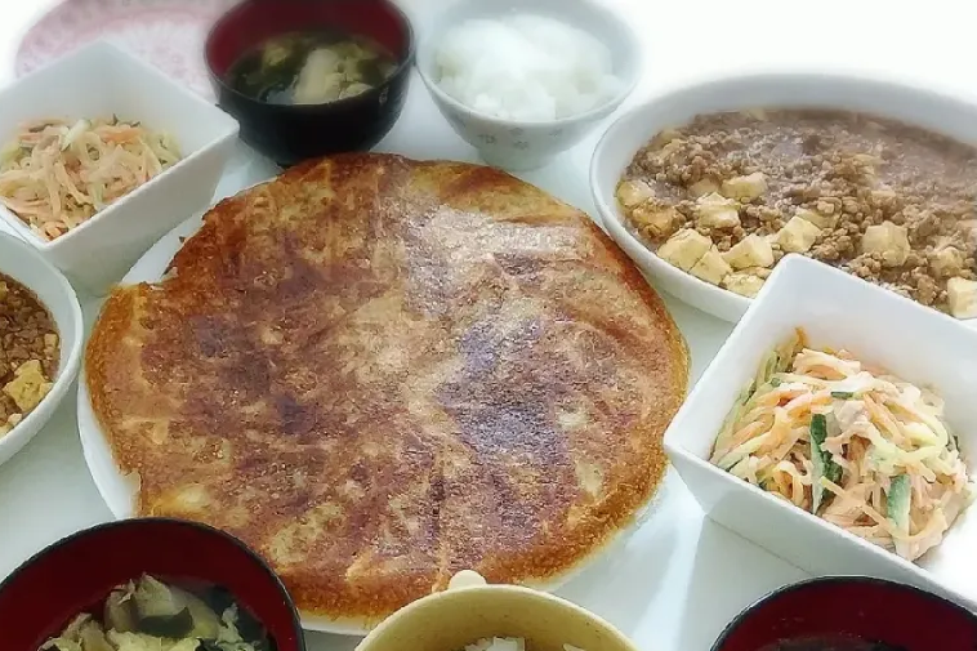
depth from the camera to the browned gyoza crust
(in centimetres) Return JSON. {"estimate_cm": 67.2}
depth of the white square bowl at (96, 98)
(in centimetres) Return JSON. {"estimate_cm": 77.0}
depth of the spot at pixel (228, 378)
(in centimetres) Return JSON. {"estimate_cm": 68.3}
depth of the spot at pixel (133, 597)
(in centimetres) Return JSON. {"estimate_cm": 60.2}
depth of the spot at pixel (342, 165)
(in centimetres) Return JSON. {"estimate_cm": 75.1}
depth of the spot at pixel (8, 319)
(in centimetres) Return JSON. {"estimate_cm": 71.2}
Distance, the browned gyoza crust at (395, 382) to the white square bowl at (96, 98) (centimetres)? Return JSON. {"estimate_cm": 24.2}
